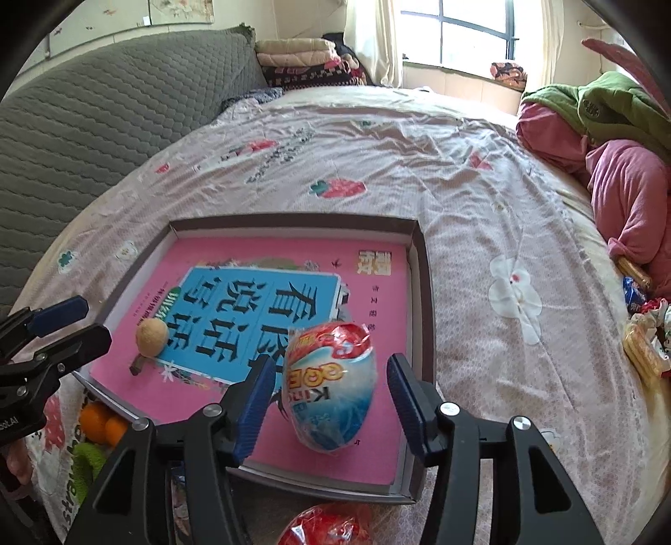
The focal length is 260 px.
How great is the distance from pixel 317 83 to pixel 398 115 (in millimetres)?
1219

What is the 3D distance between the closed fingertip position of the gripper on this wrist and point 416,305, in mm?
91

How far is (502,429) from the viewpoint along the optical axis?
0.064m

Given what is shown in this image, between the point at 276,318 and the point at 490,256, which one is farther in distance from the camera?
the point at 490,256

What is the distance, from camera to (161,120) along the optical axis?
0.650 metres

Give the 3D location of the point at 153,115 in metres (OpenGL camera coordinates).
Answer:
(-0.671, 0.666, -0.607)

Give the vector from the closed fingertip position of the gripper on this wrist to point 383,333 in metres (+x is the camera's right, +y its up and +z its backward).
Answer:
(0.036, 0.007, -0.056)

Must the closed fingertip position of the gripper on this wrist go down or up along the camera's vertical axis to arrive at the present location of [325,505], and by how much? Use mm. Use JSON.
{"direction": "down", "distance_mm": 67}

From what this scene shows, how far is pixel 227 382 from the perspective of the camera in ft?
0.550

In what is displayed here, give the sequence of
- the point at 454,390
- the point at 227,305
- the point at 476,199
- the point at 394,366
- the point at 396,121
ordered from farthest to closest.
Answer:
1. the point at 396,121
2. the point at 476,199
3. the point at 227,305
4. the point at 454,390
5. the point at 394,366

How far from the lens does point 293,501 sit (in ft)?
0.377

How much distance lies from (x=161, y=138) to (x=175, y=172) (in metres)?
0.505

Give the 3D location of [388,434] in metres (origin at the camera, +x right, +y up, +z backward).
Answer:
(0.033, -0.085, -0.136)

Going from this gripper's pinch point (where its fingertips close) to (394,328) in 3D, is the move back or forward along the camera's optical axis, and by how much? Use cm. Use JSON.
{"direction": "forward", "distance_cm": 5.7}

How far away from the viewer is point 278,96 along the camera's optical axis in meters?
1.067

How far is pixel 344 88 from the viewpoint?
3.665ft

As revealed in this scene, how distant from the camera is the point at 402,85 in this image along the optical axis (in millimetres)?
1811

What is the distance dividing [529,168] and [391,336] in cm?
48.4

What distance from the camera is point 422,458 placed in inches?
2.48

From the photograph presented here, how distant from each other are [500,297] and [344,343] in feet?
0.553

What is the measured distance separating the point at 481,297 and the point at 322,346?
16.3 cm

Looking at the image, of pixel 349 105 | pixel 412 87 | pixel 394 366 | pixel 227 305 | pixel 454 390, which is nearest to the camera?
pixel 394 366

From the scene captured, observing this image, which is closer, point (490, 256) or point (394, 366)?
point (394, 366)

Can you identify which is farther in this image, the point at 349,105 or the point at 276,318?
the point at 349,105

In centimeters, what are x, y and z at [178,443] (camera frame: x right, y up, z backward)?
(-4.9, -4.7, -6.0)

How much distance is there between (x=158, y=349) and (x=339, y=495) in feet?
0.583

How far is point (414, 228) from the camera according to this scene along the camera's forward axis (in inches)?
9.04
